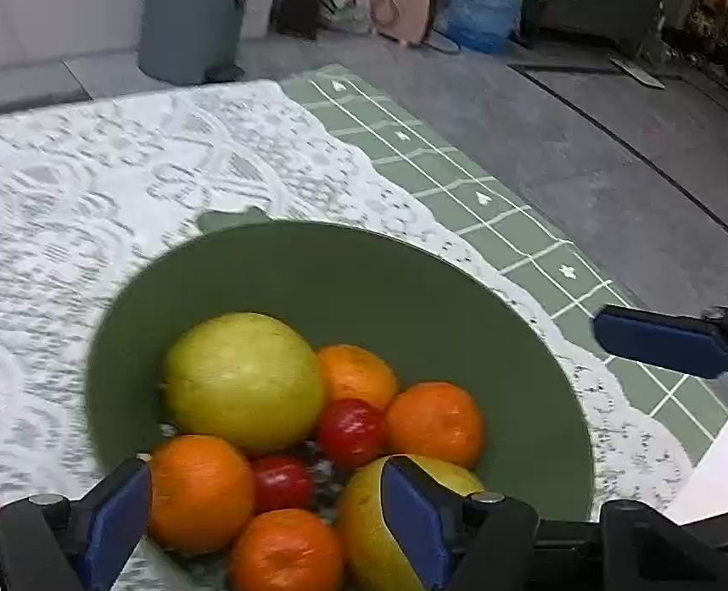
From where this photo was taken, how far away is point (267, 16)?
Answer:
roughly 5.6 ft
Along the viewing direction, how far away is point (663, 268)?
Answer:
roughly 4.8 ft
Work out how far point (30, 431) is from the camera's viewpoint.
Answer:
roughly 0.8 ft
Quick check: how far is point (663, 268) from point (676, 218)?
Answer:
roughly 1.2 ft
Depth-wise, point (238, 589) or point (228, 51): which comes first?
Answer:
point (238, 589)
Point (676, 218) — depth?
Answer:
roughly 5.7 ft
